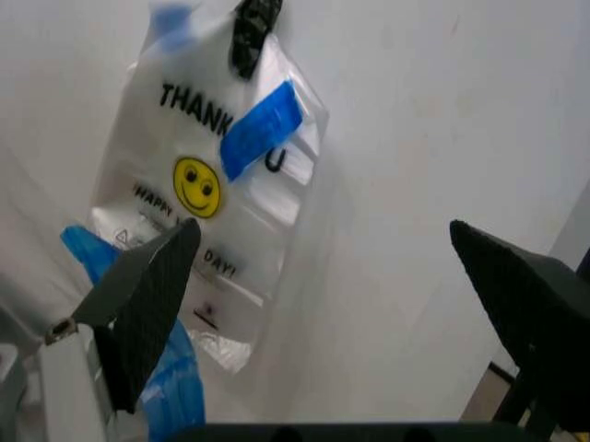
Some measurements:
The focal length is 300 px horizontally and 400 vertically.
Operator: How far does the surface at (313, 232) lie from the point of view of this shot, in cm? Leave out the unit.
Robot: 47.7
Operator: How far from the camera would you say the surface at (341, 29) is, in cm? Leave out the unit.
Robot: 44.4
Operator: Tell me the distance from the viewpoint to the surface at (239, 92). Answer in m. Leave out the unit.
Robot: 0.463
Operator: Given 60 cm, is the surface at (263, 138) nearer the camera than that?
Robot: Yes
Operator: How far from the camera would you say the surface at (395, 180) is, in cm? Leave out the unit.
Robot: 45.6
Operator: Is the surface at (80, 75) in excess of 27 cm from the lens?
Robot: Yes
